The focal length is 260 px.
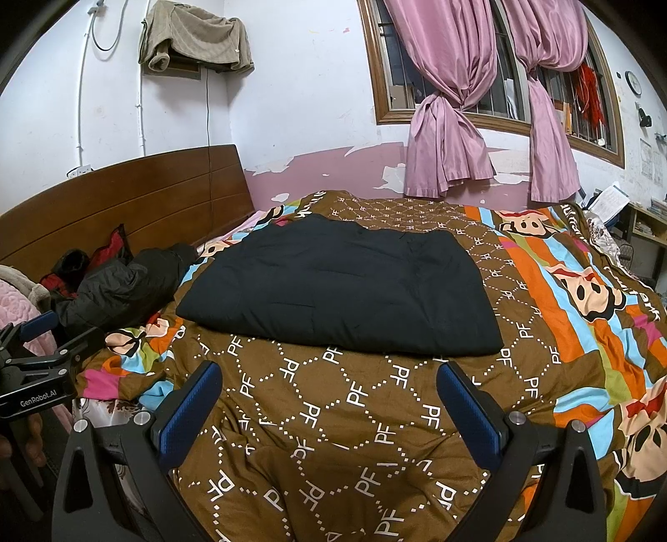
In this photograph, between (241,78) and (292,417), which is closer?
(292,417)

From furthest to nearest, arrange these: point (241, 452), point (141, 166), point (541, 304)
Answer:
point (141, 166), point (541, 304), point (241, 452)

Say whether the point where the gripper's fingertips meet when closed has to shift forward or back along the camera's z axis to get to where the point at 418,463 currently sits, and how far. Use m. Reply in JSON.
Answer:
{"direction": "forward", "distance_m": 0.099}

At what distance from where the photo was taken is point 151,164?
793 millimetres

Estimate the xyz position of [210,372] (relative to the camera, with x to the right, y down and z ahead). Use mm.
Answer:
(-49, 34, 93)

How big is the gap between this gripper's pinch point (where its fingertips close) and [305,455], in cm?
21.0

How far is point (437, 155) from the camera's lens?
105.8 cm

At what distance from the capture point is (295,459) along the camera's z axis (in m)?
0.253

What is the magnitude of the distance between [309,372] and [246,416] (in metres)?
0.115

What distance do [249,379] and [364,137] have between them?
1.322 metres

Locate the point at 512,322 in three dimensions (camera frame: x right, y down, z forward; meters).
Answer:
(0.307, 0.054, 0.348)

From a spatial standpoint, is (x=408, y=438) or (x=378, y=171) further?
(x=378, y=171)

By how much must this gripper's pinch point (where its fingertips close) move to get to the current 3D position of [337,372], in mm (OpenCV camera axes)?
(12, 82, 230)

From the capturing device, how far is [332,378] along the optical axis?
0.354m

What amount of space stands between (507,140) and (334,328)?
141.6cm

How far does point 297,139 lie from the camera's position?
1.305 metres

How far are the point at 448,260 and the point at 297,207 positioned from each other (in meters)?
0.936

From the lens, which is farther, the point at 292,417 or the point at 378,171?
the point at 378,171

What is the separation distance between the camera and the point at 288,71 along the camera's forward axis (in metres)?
1.083

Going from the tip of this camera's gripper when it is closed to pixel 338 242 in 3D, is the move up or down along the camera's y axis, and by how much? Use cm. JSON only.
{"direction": "up", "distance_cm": 12.2}

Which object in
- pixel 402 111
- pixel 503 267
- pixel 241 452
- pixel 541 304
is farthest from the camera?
pixel 402 111

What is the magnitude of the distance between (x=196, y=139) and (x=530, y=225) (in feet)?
5.702

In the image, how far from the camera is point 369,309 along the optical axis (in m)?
0.347

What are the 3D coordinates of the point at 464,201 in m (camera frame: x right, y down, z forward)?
(0.742, -0.492, 1.209)

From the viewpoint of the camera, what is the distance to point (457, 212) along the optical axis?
985 millimetres

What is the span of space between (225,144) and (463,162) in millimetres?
1372

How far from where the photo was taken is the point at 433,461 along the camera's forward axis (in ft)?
0.726
